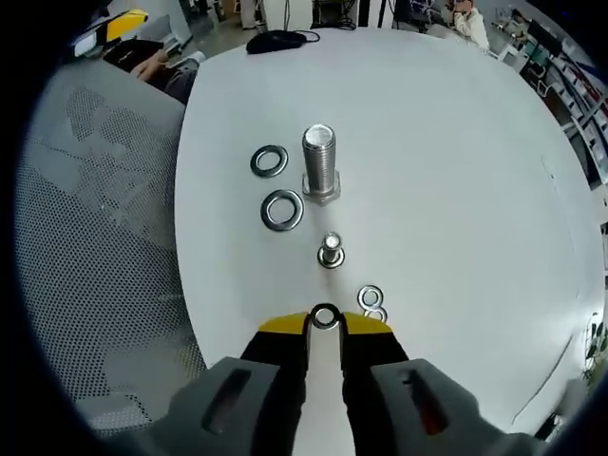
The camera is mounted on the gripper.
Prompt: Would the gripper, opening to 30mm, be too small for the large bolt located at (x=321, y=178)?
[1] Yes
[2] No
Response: [2]

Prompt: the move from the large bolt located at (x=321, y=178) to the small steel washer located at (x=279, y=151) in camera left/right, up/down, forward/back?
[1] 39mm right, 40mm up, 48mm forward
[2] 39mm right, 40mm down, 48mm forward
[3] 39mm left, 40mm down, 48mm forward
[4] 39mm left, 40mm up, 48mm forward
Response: [4]

